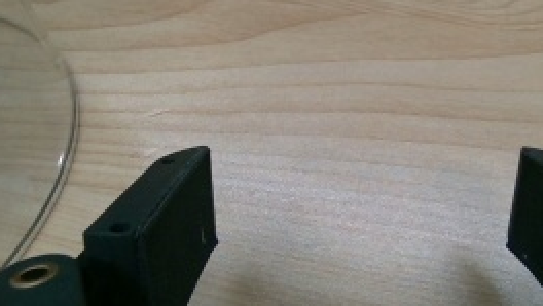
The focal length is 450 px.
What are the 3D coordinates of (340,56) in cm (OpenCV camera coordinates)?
(2.4, -3.3, 15.0)

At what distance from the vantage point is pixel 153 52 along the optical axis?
0.162 m

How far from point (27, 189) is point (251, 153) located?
66 mm

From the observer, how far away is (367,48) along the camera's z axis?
0.151m

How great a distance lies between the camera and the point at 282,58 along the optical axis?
0.153 meters

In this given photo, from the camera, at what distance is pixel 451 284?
0.354ft

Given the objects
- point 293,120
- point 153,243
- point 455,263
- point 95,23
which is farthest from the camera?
point 95,23

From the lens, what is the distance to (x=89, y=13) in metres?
0.176

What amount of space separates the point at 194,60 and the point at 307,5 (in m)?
0.047

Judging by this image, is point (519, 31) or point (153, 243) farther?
point (519, 31)

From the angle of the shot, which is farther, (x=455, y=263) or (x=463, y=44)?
(x=463, y=44)

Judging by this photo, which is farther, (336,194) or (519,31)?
(519,31)

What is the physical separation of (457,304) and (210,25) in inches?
4.84

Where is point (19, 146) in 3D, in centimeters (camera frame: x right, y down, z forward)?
(-7.7, -0.2, 14.7)

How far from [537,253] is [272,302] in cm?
6.2

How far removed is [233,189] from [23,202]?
0.060 m

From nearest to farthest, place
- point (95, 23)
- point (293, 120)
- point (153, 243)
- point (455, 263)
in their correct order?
point (153, 243) < point (455, 263) < point (293, 120) < point (95, 23)

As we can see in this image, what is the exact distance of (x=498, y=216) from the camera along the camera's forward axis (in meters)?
0.115

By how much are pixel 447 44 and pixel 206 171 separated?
0.101m

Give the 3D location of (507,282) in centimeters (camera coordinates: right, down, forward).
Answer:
(5.9, 3.3, 10.6)

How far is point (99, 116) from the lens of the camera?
5.90 inches

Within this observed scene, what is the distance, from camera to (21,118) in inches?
6.04

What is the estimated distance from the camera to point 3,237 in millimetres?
132
